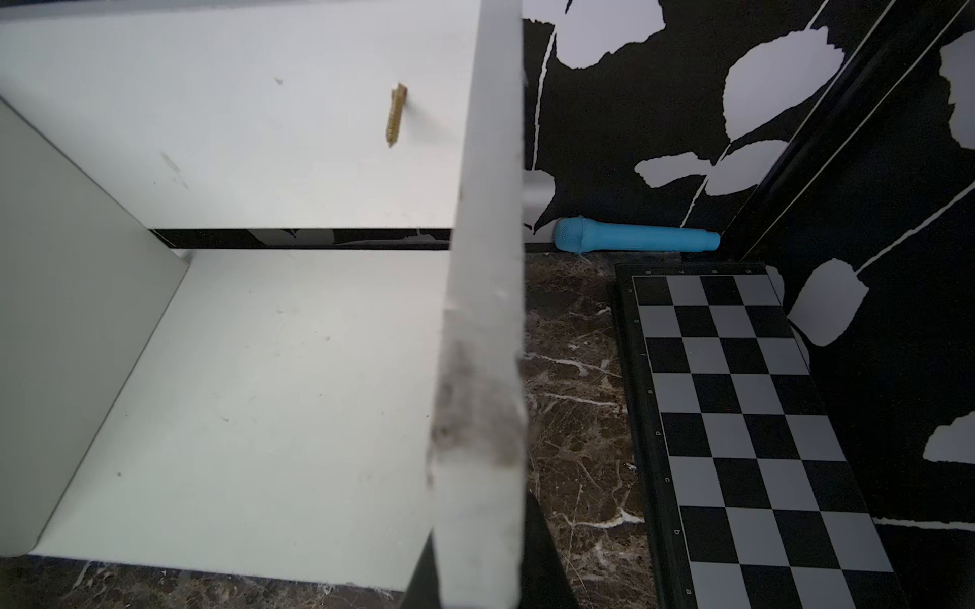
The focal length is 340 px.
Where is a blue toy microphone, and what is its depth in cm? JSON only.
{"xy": [580, 233], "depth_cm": 46.5}
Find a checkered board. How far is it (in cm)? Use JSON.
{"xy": [763, 534], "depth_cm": 29.4}
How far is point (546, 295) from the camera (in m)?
0.47
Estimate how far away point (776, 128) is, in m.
0.36
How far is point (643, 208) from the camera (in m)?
0.46
